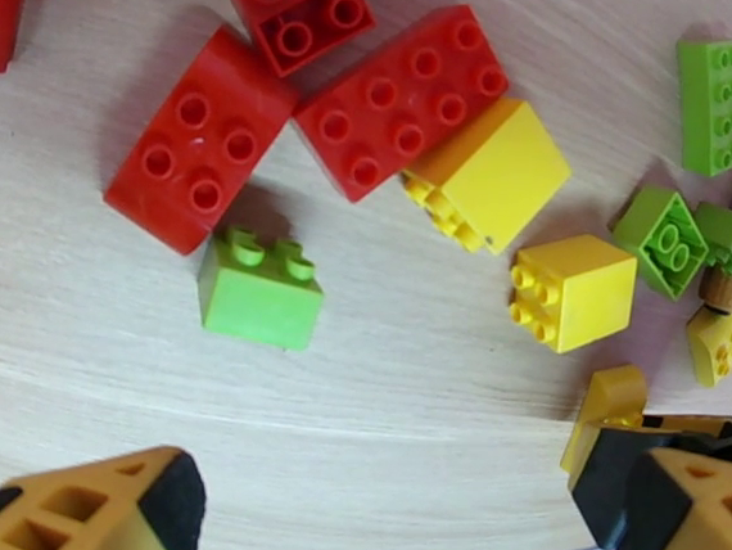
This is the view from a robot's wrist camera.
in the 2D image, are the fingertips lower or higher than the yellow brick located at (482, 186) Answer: lower
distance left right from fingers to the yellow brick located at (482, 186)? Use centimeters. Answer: 1.9 to the right
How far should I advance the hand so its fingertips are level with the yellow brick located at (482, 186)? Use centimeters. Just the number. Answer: 8.9
